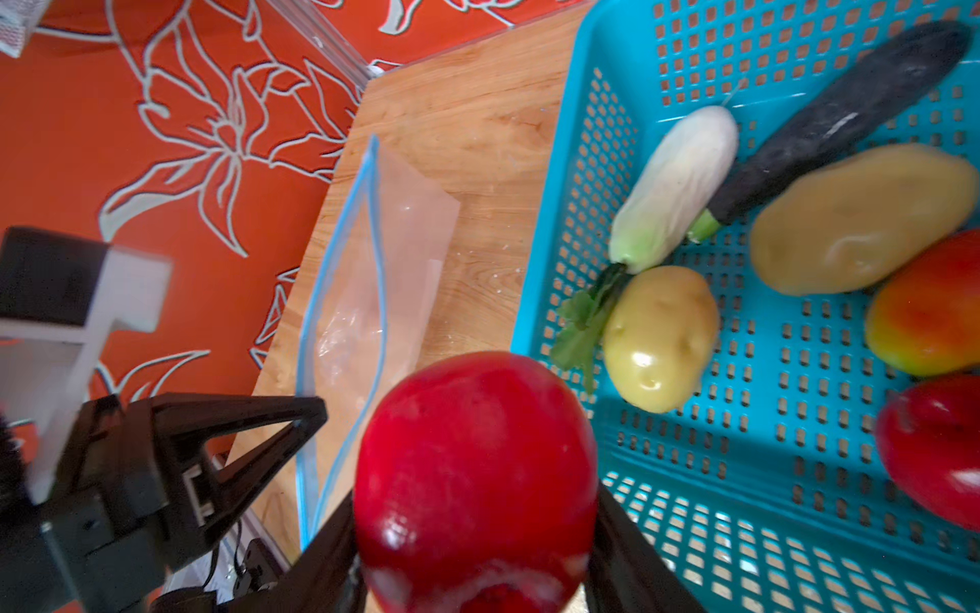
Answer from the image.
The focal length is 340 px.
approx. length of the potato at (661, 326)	9.2 cm
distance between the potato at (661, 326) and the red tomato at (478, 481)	19.3 cm
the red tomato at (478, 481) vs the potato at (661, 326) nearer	the red tomato
